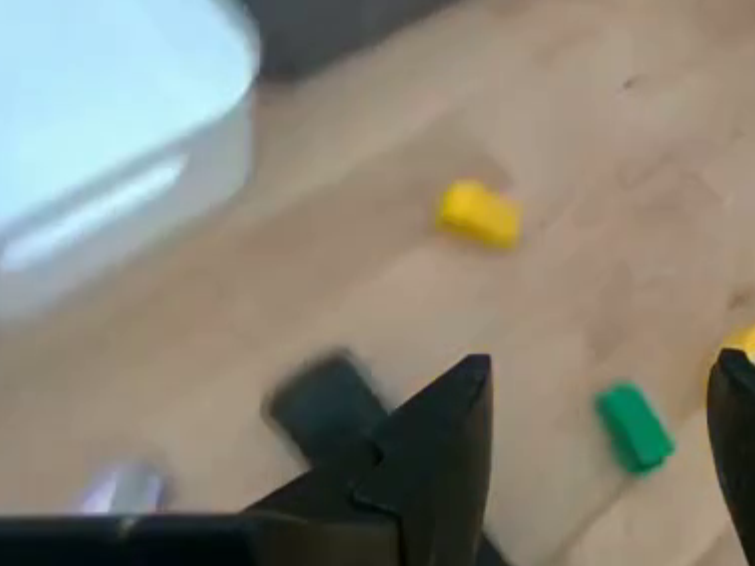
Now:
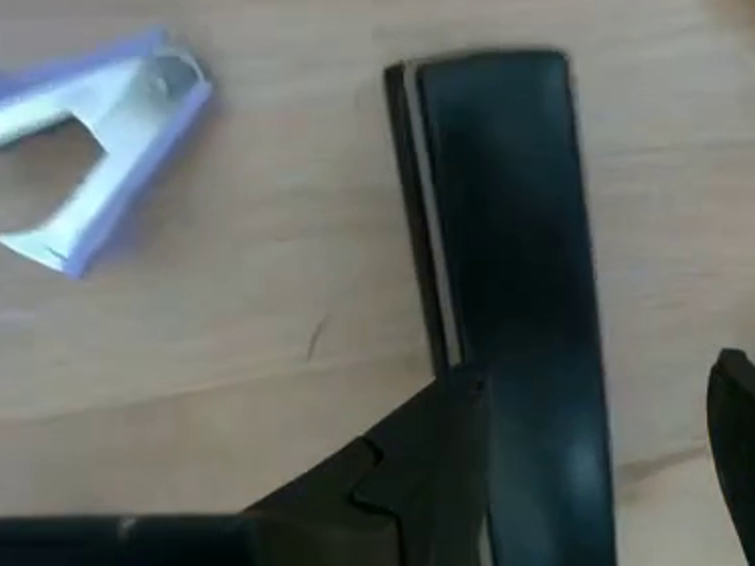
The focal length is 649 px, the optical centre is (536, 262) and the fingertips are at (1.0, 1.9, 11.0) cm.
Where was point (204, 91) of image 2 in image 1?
[157, 482]
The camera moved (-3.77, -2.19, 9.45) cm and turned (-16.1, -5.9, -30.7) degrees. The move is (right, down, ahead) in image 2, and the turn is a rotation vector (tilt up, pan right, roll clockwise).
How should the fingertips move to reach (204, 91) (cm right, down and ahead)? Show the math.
In image 1: (157, 482)
Lens distortion: small, but the shift is too small to rely on once the turn is undone
Estimated depth ≈ 14.7 cm
Right of the camera = (x - centre x) * depth / focal length = (204 - 536) * 14.7 / 649 = -7.5 cm
Down from the camera = (y - centre y) * depth / focal length = (91 - 262) * 14.7 / 649 = -3.9 cm
From the fingertips = (right, down, depth) - fingertips = (-7.5, -3.9, 14.7) - (1.0, 1.9, 11.0) = (-8.5, -5.8, 3.7) cm
Would the fingertips close on that exact spot? no
